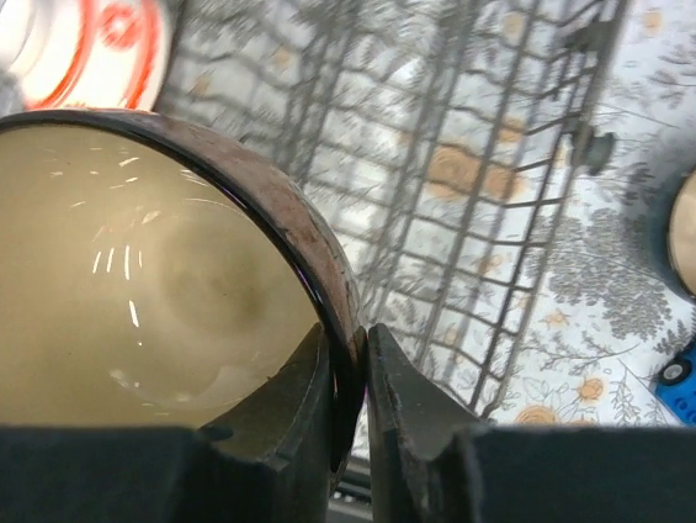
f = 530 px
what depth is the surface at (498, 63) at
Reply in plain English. In this image, the depth of the surface at (498, 63) is roughly 0.409 m.
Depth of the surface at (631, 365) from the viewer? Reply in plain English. The image puts the surface at (631, 365) at a depth of 0.436 m.
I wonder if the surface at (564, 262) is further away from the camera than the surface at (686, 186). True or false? true
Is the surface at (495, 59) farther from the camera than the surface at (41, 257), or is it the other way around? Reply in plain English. Out of the surface at (495, 59) and the surface at (41, 257), the one further from the camera is the surface at (495, 59).
